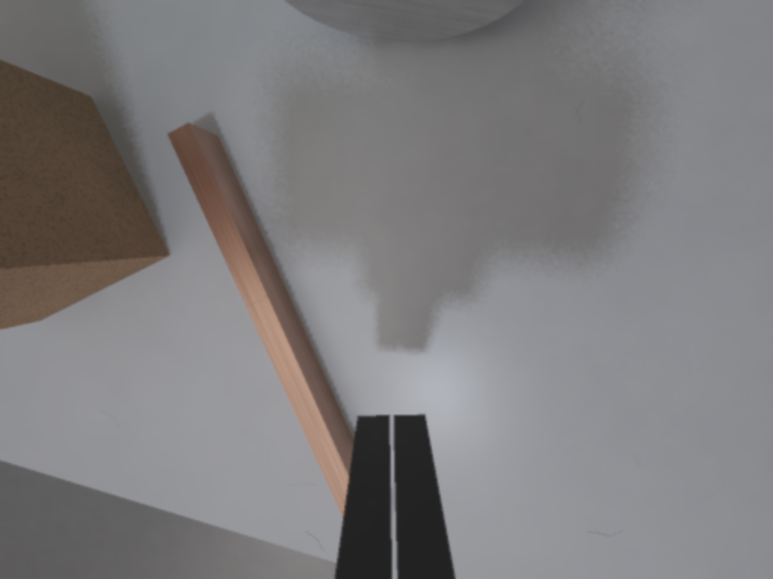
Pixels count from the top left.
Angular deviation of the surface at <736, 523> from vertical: 90 degrees
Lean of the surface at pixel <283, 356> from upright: 89 degrees
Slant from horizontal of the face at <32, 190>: 90 degrees
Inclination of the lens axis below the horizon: 79 degrees
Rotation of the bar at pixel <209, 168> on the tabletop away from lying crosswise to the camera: 67 degrees
